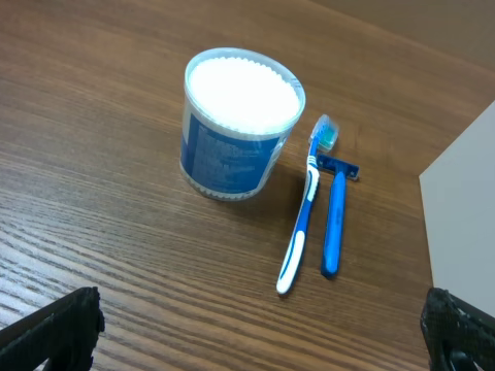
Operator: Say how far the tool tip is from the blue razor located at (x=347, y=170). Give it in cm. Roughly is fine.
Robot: approximately 23cm
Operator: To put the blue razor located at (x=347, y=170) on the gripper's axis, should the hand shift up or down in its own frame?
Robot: down
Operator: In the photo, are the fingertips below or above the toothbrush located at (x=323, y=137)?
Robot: below
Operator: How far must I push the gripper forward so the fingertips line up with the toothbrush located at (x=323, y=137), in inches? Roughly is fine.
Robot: approximately 9in
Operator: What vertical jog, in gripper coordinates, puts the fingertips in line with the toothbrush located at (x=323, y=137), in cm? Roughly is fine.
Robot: down by 3cm
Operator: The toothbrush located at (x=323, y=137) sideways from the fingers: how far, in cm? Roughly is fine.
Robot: right by 6cm
